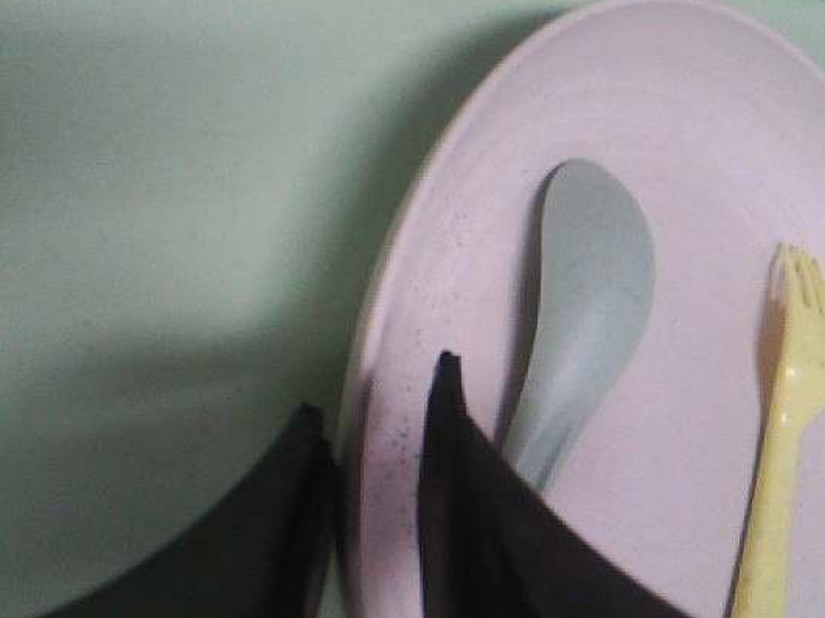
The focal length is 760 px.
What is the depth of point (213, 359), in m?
0.145
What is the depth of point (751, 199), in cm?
23.4
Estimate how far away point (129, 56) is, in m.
0.143
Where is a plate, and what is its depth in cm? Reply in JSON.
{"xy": [741, 151], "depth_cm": 22.6}
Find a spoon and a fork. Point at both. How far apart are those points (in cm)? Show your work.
Spoon: pixel (597, 244), depth ≈ 18.2 cm
Fork: pixel (810, 364), depth ≈ 22.9 cm
Gap in the image plane ≈ 8.2 cm
Depth gap = 22.9 − 18.2 = 4.7 cm
Straight-line distance = √(gap in the image plane² + depth gap²) = √(8.2² + 4.7²) = 9.5 cm
